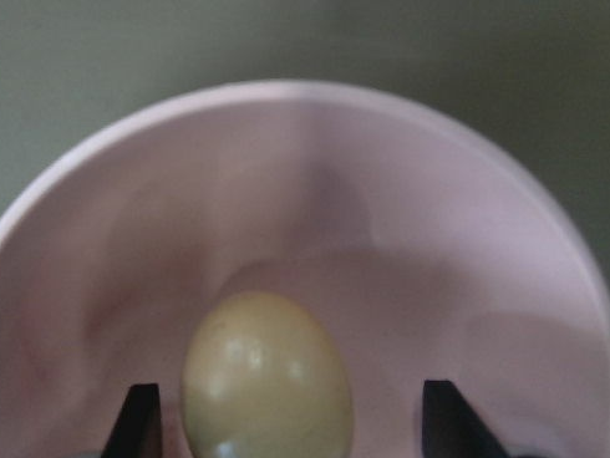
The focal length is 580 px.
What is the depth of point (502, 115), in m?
0.161
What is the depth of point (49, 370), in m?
0.141
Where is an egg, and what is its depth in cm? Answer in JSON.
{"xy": [267, 407], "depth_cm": 13.0}
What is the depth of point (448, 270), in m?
0.144
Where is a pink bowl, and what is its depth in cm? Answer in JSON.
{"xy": [346, 199], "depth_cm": 14.8}
